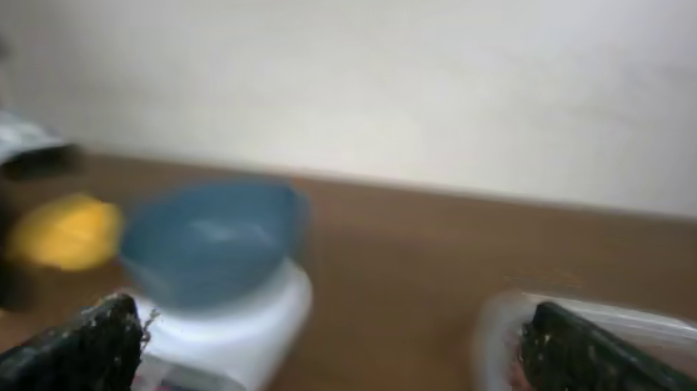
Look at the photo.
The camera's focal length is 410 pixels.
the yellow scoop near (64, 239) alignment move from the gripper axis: Left: 0.244 m; down: 0.133 m.
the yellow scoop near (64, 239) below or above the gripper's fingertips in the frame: Above.
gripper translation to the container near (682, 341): Right: 0.293 m; down: 0.204 m; forward: 0.182 m.
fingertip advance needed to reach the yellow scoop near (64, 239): 0.227 m.
